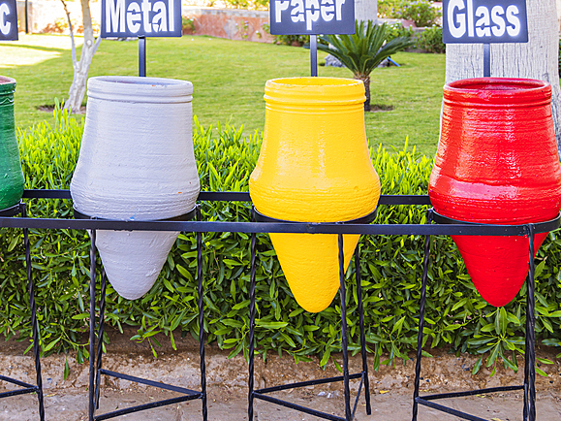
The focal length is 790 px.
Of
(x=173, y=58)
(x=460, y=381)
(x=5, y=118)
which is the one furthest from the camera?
(x=173, y=58)

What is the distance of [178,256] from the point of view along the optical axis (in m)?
2.66

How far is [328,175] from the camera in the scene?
2.15m

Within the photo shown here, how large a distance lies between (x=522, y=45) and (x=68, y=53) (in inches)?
429

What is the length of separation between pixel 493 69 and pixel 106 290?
7.55 ft

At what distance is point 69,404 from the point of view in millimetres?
2630

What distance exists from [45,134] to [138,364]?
3.44ft

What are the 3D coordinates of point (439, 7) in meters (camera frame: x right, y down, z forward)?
(3.55, -4.55, 17.78)

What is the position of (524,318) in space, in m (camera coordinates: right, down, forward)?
(0.80, 0.36, 2.66)

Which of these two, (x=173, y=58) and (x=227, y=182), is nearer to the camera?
(x=227, y=182)

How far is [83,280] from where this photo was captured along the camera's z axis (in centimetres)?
263

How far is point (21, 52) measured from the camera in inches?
529

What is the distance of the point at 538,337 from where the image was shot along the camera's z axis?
2.70m

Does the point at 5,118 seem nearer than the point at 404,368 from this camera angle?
Yes

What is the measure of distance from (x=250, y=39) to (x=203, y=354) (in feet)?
48.8

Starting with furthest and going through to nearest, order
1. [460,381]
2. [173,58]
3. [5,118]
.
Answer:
[173,58] → [460,381] → [5,118]

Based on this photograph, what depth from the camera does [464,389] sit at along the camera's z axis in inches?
110

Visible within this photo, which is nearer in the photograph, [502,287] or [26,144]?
[502,287]

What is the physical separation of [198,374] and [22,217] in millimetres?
880

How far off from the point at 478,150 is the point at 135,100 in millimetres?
953

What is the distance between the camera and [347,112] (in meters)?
2.16

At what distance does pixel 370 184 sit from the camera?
7.30ft

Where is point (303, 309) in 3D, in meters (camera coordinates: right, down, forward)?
(0.08, 0.33, 2.66)
